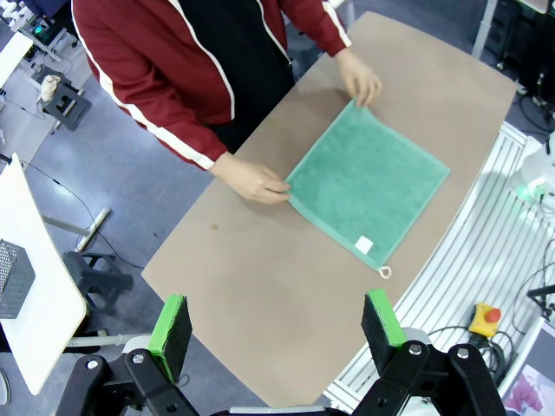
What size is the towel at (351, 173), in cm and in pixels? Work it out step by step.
Physical span ≈ 32.2 cm
Edges: (313, 145), (415, 221)
Apparent span = sqrt((415 - 313)^2 + (221 - 145)^2) = 127 px
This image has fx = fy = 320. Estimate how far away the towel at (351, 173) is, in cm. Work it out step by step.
Depth = focal length * physical span / apparent span = 320 * 32.2 / 127 = 81.1 cm
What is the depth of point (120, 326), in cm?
183.5
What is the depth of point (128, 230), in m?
2.019
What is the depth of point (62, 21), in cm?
267.1
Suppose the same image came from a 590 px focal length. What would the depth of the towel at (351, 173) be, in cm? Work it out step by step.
Depth = focal length * physical span / apparent span = 590 * 32.2 / 127 = 149.6 cm
